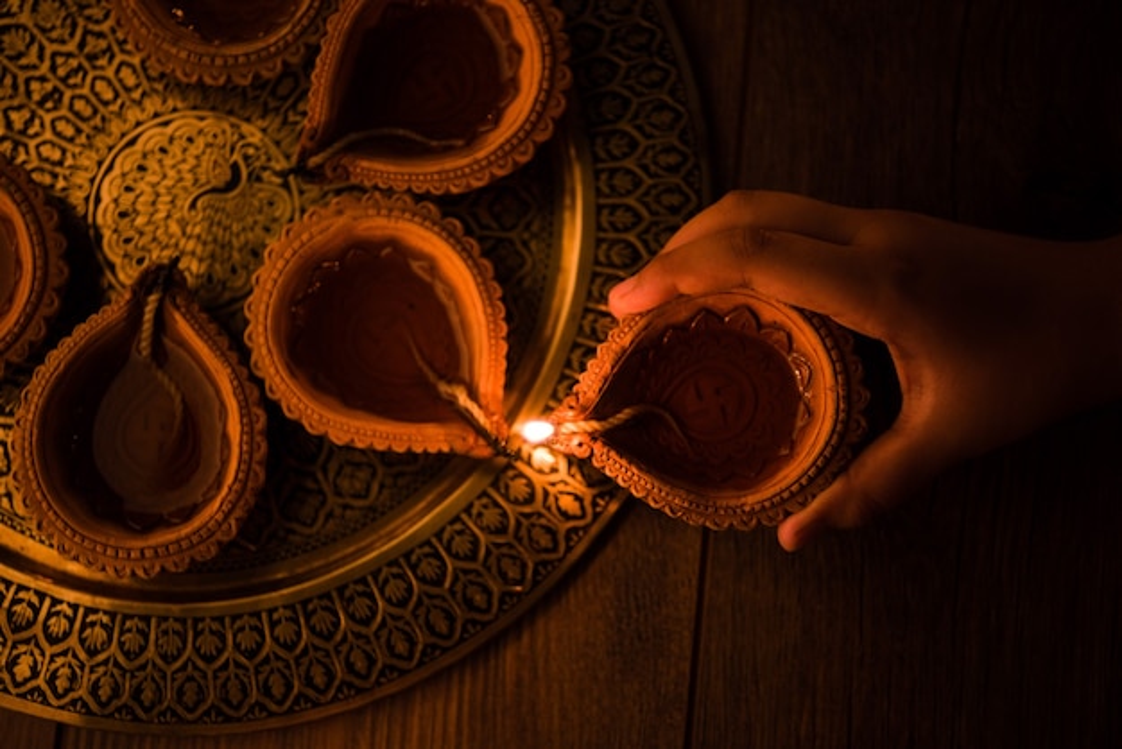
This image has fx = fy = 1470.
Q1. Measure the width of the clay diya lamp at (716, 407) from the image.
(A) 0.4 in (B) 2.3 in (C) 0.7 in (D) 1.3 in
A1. (B)

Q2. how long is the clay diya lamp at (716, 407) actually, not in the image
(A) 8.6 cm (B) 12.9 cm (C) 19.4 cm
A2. (A)

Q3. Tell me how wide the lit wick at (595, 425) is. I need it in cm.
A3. 0.3 cm

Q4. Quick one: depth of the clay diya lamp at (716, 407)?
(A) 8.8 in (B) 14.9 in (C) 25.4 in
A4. (B)

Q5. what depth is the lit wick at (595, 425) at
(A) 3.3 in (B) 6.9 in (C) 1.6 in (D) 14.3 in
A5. (D)

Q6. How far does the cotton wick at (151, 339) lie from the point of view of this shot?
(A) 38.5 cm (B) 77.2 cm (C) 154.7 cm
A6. (A)

